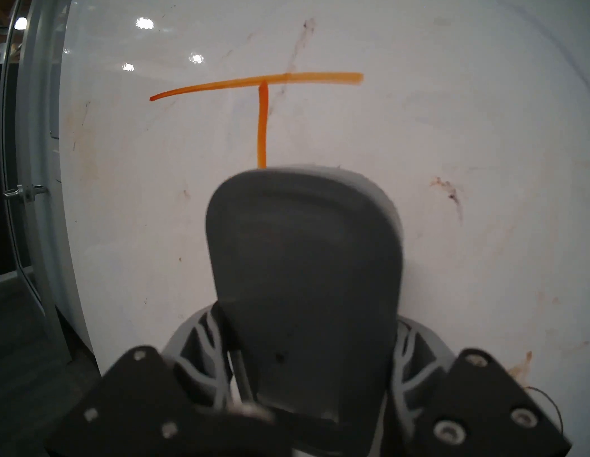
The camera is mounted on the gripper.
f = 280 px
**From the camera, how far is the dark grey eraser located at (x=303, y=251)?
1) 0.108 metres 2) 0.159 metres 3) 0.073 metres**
3) 0.073 metres

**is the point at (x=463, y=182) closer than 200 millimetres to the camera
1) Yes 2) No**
1) Yes

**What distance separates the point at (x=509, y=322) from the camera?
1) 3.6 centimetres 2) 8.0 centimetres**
2) 8.0 centimetres

